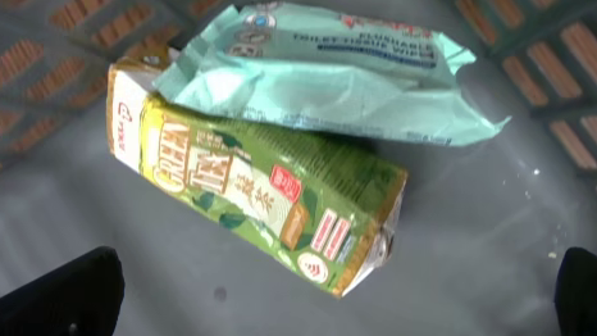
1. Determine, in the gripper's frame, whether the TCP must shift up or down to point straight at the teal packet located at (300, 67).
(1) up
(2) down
1
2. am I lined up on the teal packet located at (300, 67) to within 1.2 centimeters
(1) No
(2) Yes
1
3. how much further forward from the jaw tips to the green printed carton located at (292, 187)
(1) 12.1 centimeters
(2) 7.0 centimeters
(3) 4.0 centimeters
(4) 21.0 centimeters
2
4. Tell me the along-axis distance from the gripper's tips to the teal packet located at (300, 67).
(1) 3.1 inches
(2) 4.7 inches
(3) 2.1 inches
1
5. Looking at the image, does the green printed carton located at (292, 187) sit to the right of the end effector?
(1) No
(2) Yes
1
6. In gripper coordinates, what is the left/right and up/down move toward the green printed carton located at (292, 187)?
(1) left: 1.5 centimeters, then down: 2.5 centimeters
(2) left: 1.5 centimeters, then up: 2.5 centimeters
1
